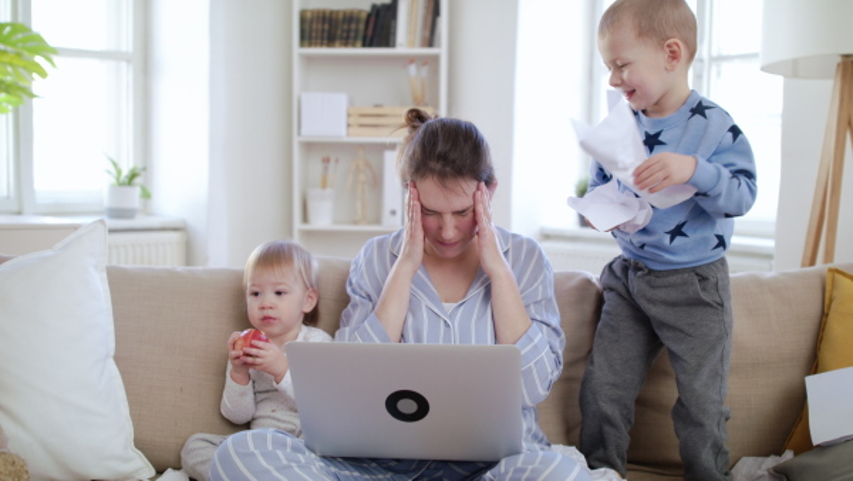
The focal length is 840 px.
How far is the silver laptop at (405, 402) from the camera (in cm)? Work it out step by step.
Endpoints: (294, 399), (521, 404)
True size ≈ 34.2 cm
Size in the image = √((521 − 294)² + (404 − 399)²) = 227 px
Distance from the camera = focal length × true size / size in the image = 840 × 34.2 / 227 = 126.6 cm
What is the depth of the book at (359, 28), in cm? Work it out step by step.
Endpoints: (361, 9), (354, 47)
True size ≈ 18.4 cm
Size in the image = √((361 − 354)² + (47 − 9)²) = 39 px
Distance from the camera = focal length × true size / size in the image = 840 × 18.4 / 39 = 396.3 cm
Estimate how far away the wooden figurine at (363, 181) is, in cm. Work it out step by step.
Endpoints: (361, 147), (361, 224)
True size ≈ 38.5 cm
Size in the image = 224 − 147 = 77 px
Distance from the camera = focal length × true size / size in the image = 840 × 38.5 / 77 = 420.0 cm
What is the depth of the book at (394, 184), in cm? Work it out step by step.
Endpoints: (394, 149), (392, 228)
True size ≈ 37.7 cm
Size in the image = √((394 − 392)² + (228 − 149)²) = 79 px
Distance from the camera = focal length × true size / size in the image = 840 × 37.7 / 79 = 400.9 cm
